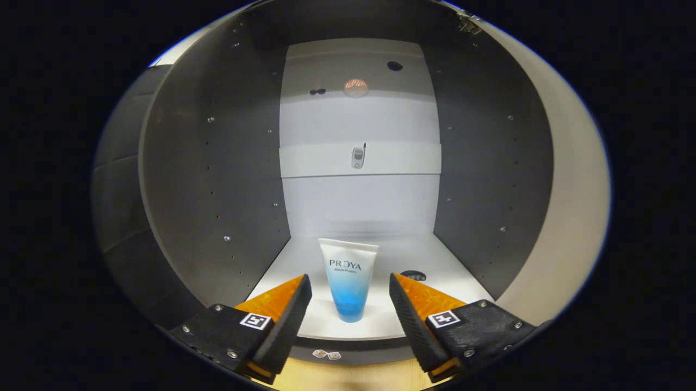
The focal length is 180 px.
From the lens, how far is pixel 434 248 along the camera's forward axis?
0.318 meters

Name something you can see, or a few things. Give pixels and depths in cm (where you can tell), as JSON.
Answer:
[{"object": "cabinet", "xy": [217, 179], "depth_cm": 16.2}, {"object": "wooden floor", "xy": [353, 377]}, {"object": "white-to-blue cosmetic tube", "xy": [348, 279], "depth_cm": 13.6}]

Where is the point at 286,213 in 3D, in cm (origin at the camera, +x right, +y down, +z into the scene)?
(-14.5, 2.8, 37.8)

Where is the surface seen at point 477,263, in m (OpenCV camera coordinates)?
(0.190, 0.105, 0.206)

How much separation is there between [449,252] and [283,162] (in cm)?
39.5

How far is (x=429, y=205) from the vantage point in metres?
0.366

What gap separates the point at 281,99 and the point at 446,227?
478mm

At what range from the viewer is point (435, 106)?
30.7cm

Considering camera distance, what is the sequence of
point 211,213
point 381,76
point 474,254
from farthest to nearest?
point 381,76 > point 474,254 > point 211,213

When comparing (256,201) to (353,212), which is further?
(353,212)

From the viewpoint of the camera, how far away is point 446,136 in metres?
0.296

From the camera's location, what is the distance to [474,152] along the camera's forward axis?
21.5cm

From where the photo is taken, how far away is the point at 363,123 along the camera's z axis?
0.327 meters

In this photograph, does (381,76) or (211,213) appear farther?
(381,76)

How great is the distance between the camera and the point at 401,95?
0.309 meters

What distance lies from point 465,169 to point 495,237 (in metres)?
0.137

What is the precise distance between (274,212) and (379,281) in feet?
0.775

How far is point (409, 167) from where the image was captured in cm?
34.5
